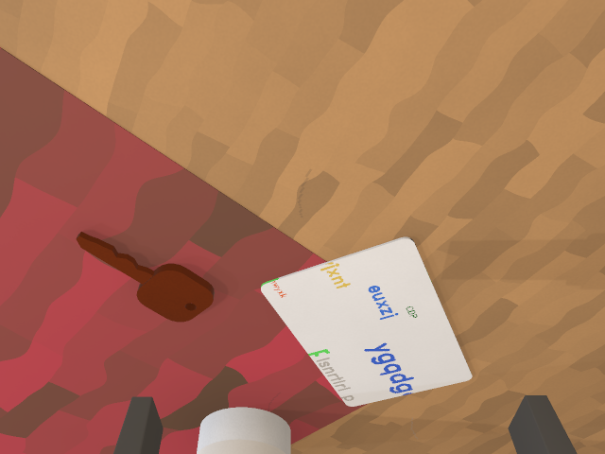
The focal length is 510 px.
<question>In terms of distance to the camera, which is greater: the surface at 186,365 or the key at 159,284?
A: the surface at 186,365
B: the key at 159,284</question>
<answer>A</answer>
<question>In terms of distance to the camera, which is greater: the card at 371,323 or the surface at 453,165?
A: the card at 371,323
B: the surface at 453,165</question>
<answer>A</answer>
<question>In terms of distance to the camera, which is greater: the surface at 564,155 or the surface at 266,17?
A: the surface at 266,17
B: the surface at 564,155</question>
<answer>B</answer>
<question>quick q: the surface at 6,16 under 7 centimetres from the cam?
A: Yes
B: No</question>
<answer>B</answer>
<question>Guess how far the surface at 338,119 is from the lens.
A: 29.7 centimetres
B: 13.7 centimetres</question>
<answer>B</answer>
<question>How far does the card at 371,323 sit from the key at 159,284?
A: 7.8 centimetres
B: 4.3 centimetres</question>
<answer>A</answer>
